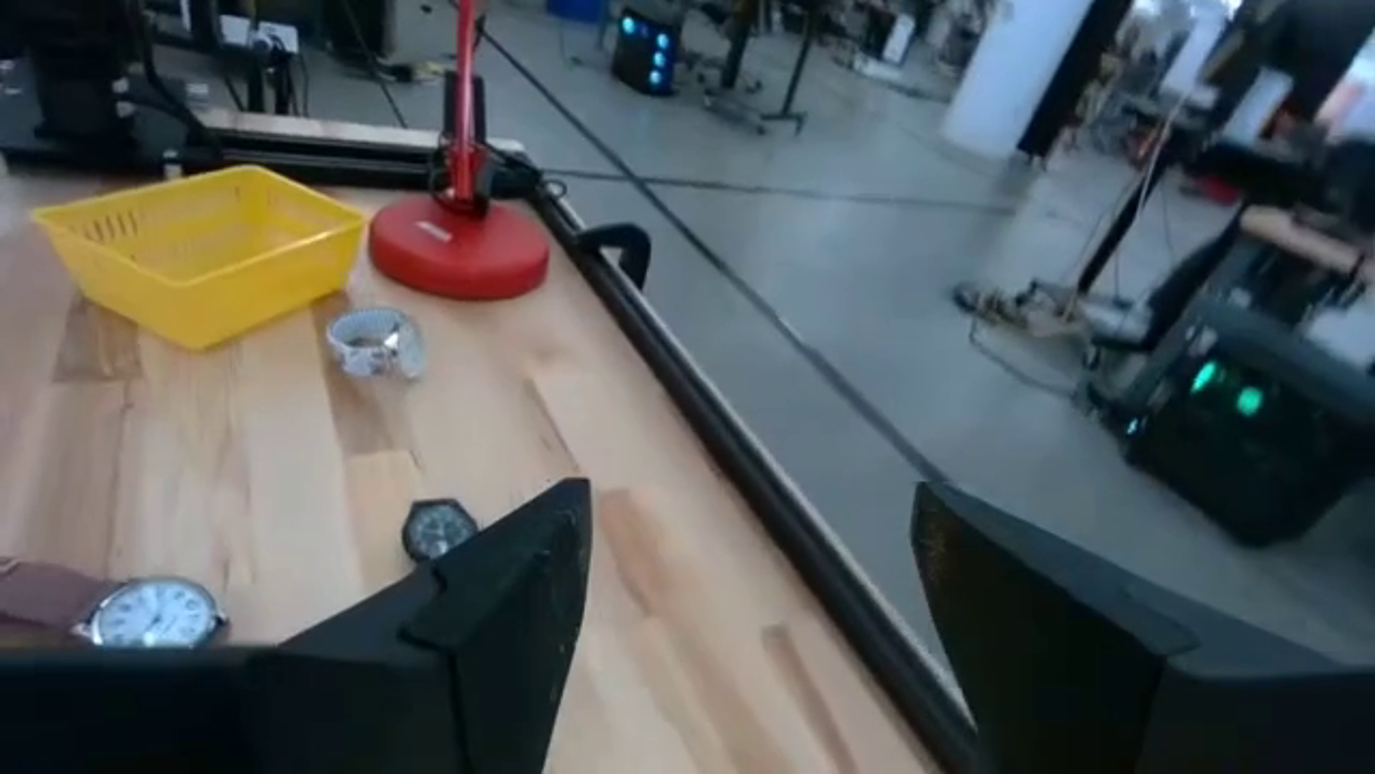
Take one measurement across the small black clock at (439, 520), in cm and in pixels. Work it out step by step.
Real span ≈ 3.4 cm
Opposite edges: (402, 545), (461, 507)
Span in pixels = sqrt((461 - 402)^2 + (545 - 507)^2) = 70 px
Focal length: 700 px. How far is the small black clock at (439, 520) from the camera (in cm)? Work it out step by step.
Depth = focal length * real span / span in pixels = 700 * 3.4 / 70 = 34.0 cm
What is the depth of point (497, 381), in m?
0.485
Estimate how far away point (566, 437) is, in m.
0.455
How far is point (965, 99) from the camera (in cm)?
528.2
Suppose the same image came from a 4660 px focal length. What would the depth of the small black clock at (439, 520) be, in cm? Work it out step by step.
Depth = focal length * real span / span in pixels = 4660 * 3.4 / 70 = 226.3 cm
